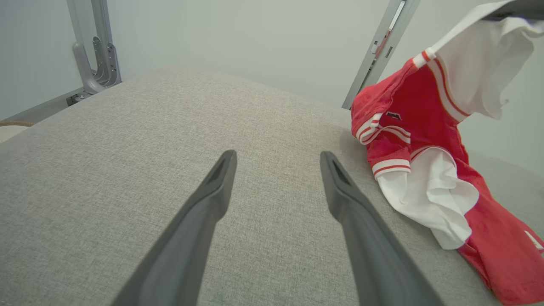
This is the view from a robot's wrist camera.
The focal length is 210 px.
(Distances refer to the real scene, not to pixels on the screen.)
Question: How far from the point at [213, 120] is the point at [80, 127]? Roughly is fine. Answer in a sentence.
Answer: The vector from the point at [80, 127] to the point at [213, 120] has a length of 17 cm.

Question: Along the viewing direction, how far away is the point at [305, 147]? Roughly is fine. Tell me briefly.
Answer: The depth of the point at [305, 147] is 31 cm.

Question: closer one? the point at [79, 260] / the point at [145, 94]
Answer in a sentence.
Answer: Of the point at [79, 260] and the point at [145, 94], the shallower in depth is the point at [79, 260].

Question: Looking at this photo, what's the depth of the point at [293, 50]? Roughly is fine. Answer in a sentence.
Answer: The estimated depth of the point at [293, 50] from the camera is 73 cm.

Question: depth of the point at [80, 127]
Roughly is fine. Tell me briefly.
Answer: The point at [80, 127] sits 26 cm from the camera.

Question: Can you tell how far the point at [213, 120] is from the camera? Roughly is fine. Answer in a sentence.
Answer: The range from the camera to the point at [213, 120] is 32 cm.

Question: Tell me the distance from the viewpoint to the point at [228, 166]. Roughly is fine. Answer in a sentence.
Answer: Relative to the camera, the point at [228, 166] sits at a depth of 9 cm.

